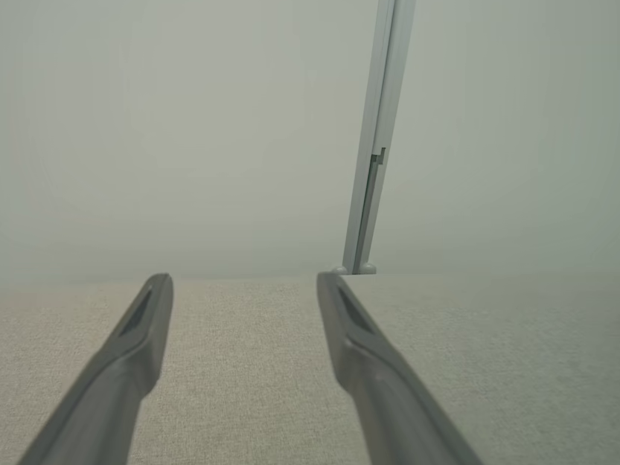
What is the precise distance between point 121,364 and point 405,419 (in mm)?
55

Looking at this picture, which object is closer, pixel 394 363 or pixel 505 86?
pixel 394 363

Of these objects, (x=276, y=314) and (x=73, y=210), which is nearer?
(x=276, y=314)

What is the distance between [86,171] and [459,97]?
75.1cm

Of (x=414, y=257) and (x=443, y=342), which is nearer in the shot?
(x=443, y=342)

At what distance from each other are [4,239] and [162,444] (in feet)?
2.21

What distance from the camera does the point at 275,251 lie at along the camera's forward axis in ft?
2.65

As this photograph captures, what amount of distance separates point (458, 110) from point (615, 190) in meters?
0.46

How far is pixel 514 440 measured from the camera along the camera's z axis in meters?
0.28

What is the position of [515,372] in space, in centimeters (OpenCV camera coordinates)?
(18.6, 12.8, 34.9)

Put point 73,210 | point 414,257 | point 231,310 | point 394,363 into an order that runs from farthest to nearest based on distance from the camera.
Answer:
1. point 414,257
2. point 73,210
3. point 231,310
4. point 394,363

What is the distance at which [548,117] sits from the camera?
847 mm

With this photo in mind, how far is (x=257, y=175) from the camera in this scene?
0.74 m

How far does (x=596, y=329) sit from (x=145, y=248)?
0.73 metres

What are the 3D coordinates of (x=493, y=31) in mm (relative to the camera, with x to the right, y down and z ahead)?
(346, -382, 762)

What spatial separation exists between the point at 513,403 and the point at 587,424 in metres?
0.05

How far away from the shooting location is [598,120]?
873mm

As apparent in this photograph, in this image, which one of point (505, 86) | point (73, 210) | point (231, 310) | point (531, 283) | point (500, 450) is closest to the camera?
point (500, 450)

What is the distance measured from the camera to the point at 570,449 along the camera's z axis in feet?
0.91

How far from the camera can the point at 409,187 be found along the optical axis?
2.764 feet

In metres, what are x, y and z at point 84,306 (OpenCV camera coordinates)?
(-0.268, 0.087, 0.395)

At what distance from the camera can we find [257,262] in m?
0.81

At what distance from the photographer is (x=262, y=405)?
27.5cm
